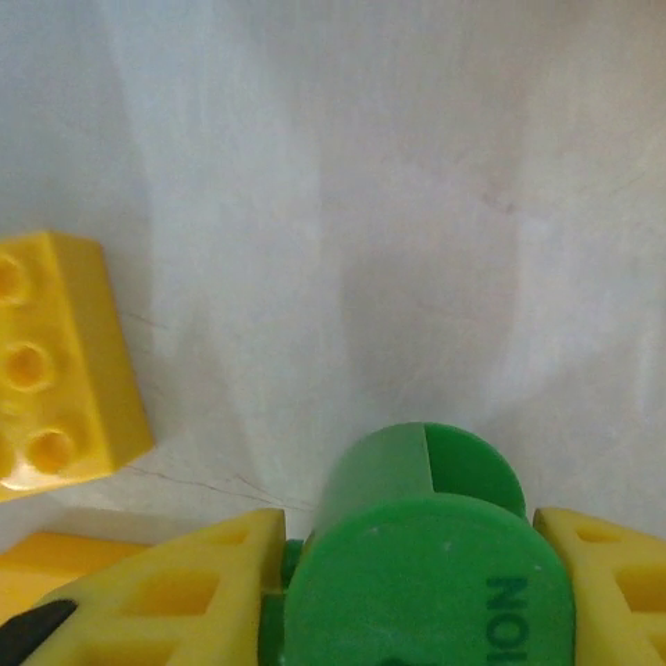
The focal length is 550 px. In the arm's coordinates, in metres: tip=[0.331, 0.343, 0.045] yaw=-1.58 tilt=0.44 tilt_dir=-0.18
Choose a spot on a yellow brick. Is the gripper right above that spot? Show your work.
Yellow brick: pixel (36, 369)
Going straight down, the gripper lands at: (412, 540)
Error right in the picture ≈ -0.068 m
Error up in the picture ≈ 0.029 m
Picture right, in the arm's axes = (cos(yaw), sin(yaw)) = (cos(-1.58), sin(-1.58)) = (-0.009, -1.000)
Picture up, in the arm's axes = (-sin(yaw), cos(yaw)) = (1.000, -0.009)
Move = error right * picture right + error up * picture up = -0.068 * (-0.009, -1.000) + 0.029 * (1.000, -0.009) = (0.030, 0.068) m
New position = tip + move = (0.331, 0.343) + (0.030, 0.068) = (0.361, 0.411) m
Distance to move = sqrt(0.030^2 + 0.068^2) = 0.074 m
Lined up (within 0.02 m)? 0.074 >= 0.02, so no
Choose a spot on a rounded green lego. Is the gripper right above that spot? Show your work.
Rounded green lego: pixel (426, 554)
Going straight down, the gripper lands at: (412, 540)
Error right in the picture ≈ -0.001 m
Error up in the picture ≈ 0.009 m (measured in the arm's xy plane; from this camera angle, the point appears below the landing spot)
Picture right, in the arm's axes = (cos(yaw), sin(yaw)) = (cos(-1.58), sin(-1.58)) = (-0.009, -1.000)
Picture up, in the arm's axes = (-sin(yaw), cos(yaw)) = (1.000, -0.009)
Move = error right * picture right + error up * picture up = -0.001 * (-0.009, -1.000) + 0.009 * (1.000, -0.009) = (0.009, 0.001) m
New position = tip + move = (0.331, 0.343) + (0.009, 0.001) = (0.340, 0.344) m
Distance to move = sqrt(0.009^2 + 0.001^2) = 0.009 m
Lined up (within 0.02 m)? 0.009 < 0.02, so yes
